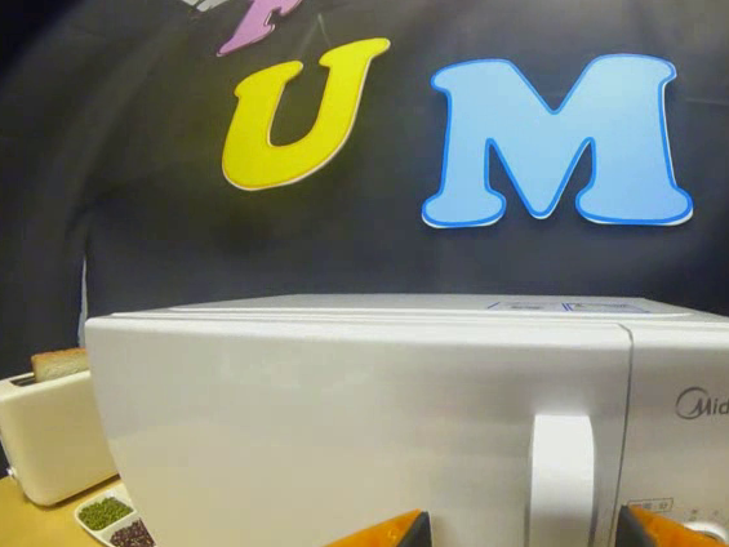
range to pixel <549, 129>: 49 centimetres
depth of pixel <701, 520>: 9 centimetres
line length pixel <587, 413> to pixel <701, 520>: 7 centimetres
